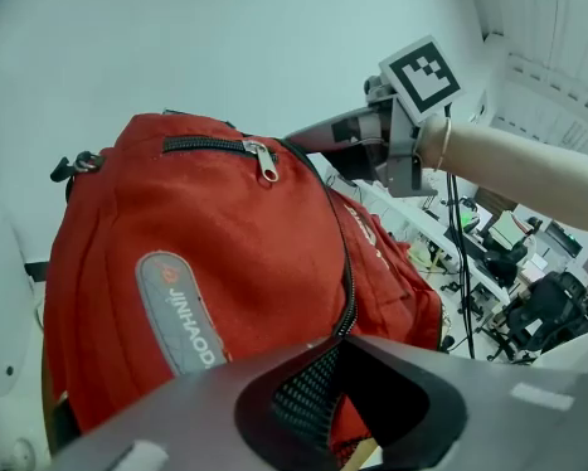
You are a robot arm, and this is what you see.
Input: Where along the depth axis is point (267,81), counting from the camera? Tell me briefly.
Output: It's about 26.8 in away.
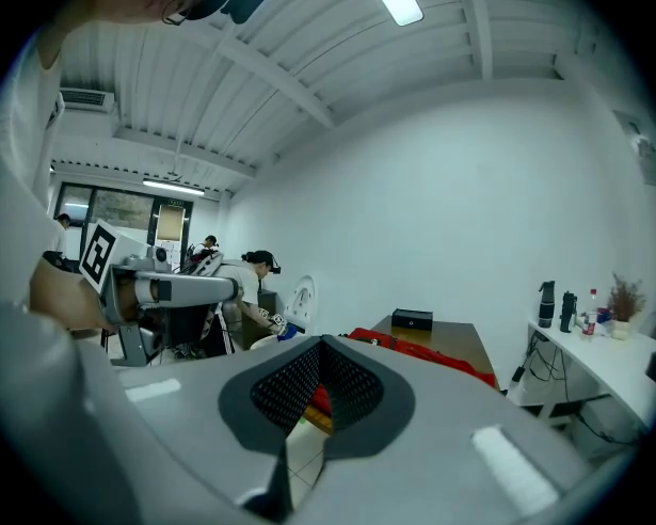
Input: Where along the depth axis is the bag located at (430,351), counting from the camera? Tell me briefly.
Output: It's about 16.2 in away.
